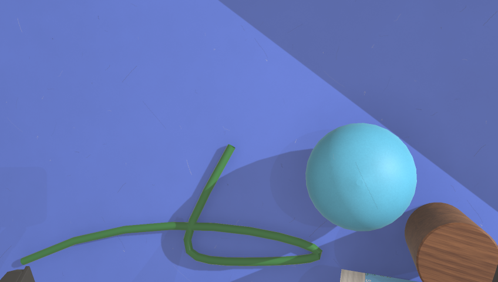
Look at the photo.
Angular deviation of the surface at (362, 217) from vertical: 53 degrees
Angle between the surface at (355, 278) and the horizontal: 74 degrees
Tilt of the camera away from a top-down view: 13 degrees
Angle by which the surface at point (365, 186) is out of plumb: 81 degrees
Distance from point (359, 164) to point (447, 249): 63 mm
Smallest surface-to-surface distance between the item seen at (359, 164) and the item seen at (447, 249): 10 mm
